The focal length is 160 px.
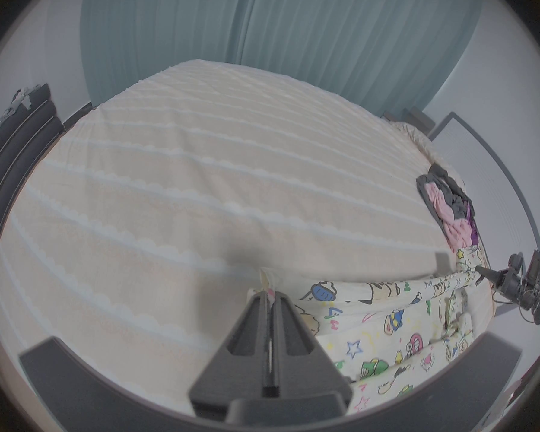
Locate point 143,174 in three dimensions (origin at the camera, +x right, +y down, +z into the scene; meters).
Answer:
(-0.185, -0.061, 0.187)

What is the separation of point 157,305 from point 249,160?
23.8 cm

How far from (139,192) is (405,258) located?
452 millimetres

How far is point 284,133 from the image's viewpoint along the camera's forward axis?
0.333 m

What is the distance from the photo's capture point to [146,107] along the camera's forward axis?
0.921 feet

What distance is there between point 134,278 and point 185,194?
11.8 centimetres

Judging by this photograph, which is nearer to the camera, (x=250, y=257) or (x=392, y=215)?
(x=250, y=257)

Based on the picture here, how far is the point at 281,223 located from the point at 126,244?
0.628 ft

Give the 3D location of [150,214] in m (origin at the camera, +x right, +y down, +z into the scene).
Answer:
(-0.146, -0.001, 0.163)

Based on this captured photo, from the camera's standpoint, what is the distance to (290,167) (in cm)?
27.1

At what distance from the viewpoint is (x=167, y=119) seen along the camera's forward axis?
0.265 metres

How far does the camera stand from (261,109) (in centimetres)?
37.9

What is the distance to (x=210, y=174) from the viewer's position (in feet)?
0.715

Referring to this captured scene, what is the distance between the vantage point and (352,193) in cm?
28.2

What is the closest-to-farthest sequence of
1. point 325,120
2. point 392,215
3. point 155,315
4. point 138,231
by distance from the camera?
point 155,315 < point 138,231 < point 392,215 < point 325,120

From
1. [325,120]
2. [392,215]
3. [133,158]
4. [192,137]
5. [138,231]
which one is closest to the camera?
[138,231]

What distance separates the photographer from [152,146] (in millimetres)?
217

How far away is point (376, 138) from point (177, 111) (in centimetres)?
71.9

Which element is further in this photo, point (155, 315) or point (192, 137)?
point (192, 137)

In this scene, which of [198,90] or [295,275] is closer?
[295,275]

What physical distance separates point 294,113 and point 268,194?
13.54 inches

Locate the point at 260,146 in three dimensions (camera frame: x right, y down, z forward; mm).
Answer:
(-19, -132, 282)

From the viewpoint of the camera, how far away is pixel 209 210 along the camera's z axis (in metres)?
0.188
